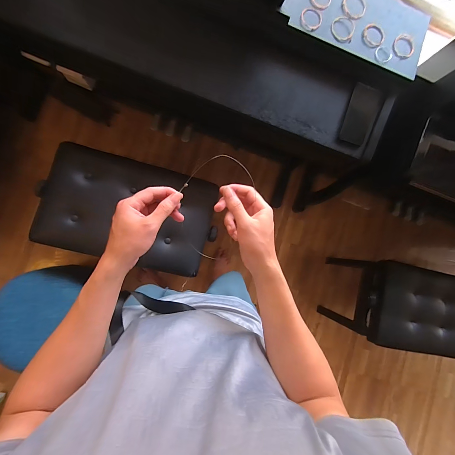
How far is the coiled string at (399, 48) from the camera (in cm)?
67.9
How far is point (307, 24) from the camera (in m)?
0.642
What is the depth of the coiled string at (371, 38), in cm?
67.0
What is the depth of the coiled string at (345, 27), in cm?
65.9
